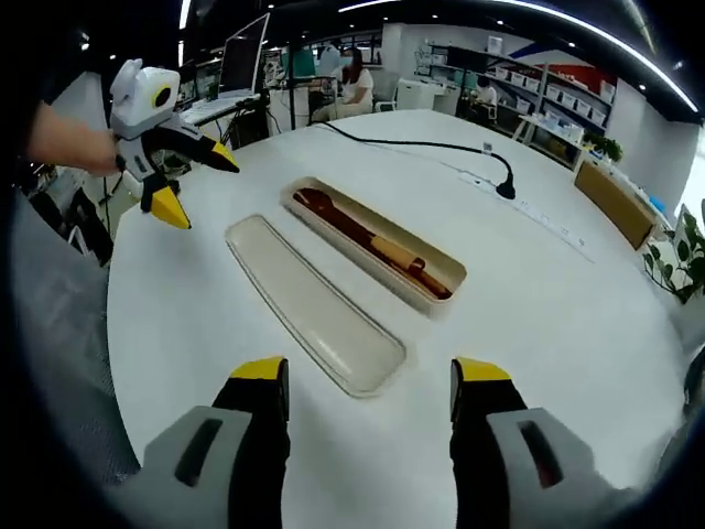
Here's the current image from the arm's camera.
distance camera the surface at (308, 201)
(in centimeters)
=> It's about 26.4 centimeters away.
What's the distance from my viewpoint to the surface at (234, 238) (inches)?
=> I'd say 9.8 inches.
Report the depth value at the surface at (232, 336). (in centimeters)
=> The surface at (232, 336) sits about 16.5 centimeters away.
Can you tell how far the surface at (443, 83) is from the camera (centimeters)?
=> 329.6 centimeters.
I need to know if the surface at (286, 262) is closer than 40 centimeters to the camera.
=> yes
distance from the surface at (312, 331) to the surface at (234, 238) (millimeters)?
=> It comes to 158 millimeters.
